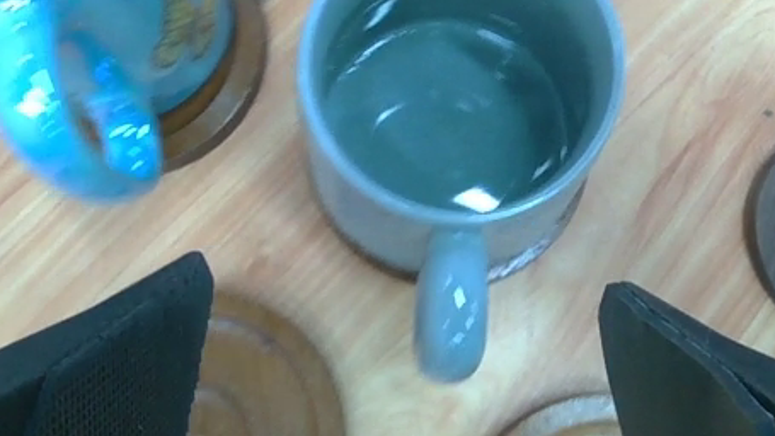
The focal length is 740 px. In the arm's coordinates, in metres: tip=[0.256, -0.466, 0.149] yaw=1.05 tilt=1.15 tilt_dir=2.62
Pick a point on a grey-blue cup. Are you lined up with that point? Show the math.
Grey-blue cup: pixel (460, 109)
Going straight down, the gripper lands at: (406, 326)
Gap right in the image ≈ 0.020 m
Gap up in the image ≈ 0.088 m
Image right, in the arm's axes = (cos(yaw), sin(yaw)) = (cos(1.05), sin(1.05)) = (0.498, 0.867)
Image up, in the arm's axes = (-sin(yaw), cos(yaw)) = (-0.867, 0.498)
Move = gap right × image right + gap up × image up = 0.020 × (0.498, 0.867) + 0.088 × (-0.867, 0.498) = (-0.066, 0.061) m
Goal = tip + move = (0.256, -0.466) + (-0.066, 0.061) = (0.190, -0.405) m
Length of the move = √((-0.066)² + 0.061²) = 0.090 m
Lined up (within 0.02 m)? 0.090 ≥ 0.02, so no
